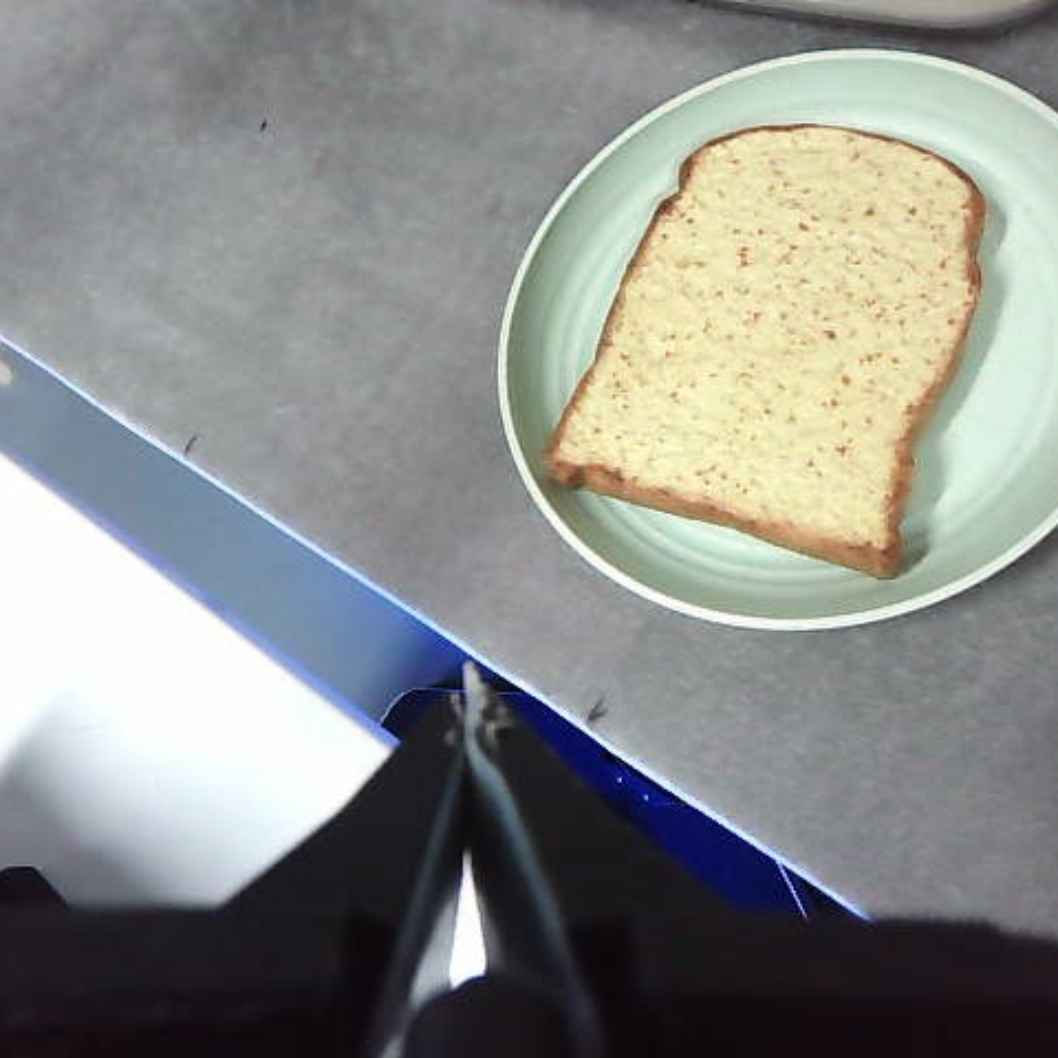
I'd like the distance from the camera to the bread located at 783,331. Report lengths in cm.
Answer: The distance between the lens and the bread located at 783,331 is 32 cm.
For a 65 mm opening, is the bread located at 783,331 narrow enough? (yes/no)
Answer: no
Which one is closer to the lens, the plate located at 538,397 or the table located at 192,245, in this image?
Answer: From the camera's viewpoint, the closer of the plate located at 538,397 and the table located at 192,245 is the plate.
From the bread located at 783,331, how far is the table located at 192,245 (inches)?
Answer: The 3D distance between the bread located at 783,331 and the table located at 192,245 comes to 11 in.
